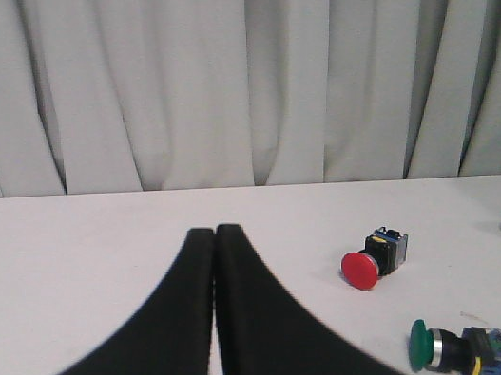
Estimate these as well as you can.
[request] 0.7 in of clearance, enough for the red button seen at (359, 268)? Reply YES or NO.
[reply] NO
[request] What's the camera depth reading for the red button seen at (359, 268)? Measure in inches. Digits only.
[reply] 18.9
